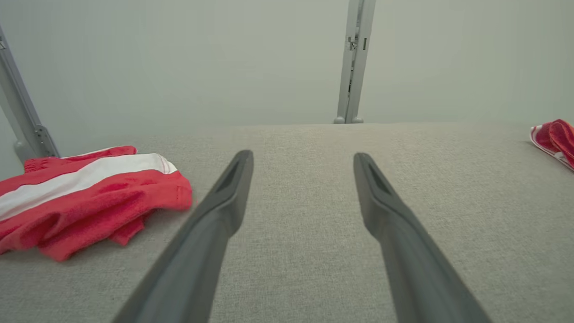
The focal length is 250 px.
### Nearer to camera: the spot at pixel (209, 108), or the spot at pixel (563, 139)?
The spot at pixel (563, 139) is nearer the lens.

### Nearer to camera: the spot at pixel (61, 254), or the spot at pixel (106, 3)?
The spot at pixel (61, 254) is nearer the lens.

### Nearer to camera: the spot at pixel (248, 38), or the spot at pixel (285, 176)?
The spot at pixel (285, 176) is nearer the lens.

